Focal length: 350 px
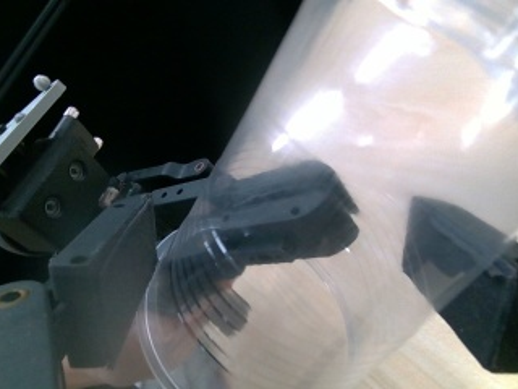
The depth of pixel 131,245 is eight centimetres.
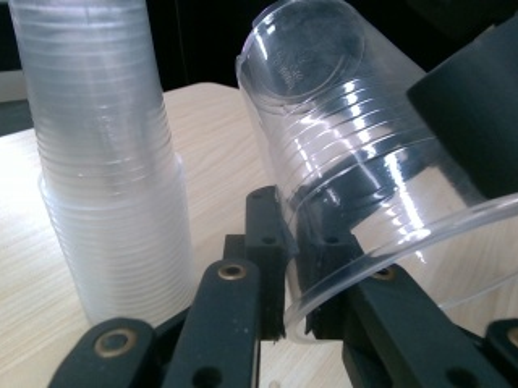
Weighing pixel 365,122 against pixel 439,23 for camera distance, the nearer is pixel 365,122.
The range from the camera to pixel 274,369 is nineteen centimetres.
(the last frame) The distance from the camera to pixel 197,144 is forty-three centimetres.
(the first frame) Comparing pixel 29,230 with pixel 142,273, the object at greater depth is pixel 29,230.
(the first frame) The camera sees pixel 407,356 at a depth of nineteen centimetres.
